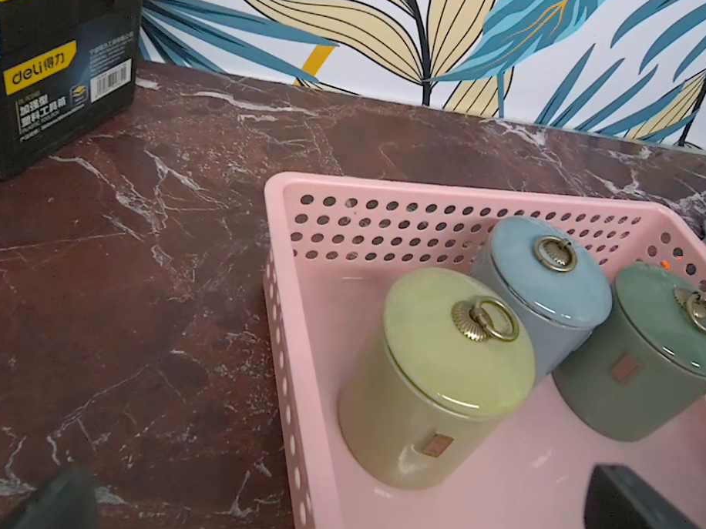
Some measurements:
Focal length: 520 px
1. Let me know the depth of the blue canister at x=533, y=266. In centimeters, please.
Around 30.3 centimeters.
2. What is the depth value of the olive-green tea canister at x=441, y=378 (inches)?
Around 9.2 inches.
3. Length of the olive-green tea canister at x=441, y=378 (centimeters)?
Around 11.1 centimeters.
